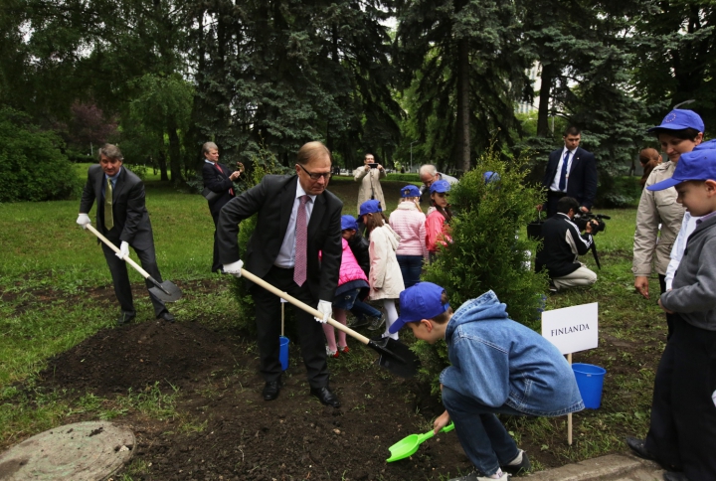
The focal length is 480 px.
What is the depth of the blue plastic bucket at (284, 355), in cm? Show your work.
Opposite edges: (283, 335), (283, 371)
True size: about 30.5 cm
Size in pixels = 371 - 335 = 36 px
Distance = focal length * true size / size in pixels = 480 * 30.5 / 36 = 406.7 cm
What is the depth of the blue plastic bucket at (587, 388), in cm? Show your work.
Opposite edges: (588, 364), (589, 409)
True size: about 33.0 cm
Size in pixels = sqrt((589 - 588)^2 + (409 - 364)^2) = 45 px
Distance = focal length * true size / size in pixels = 480 * 33.0 / 45 = 352.0 cm
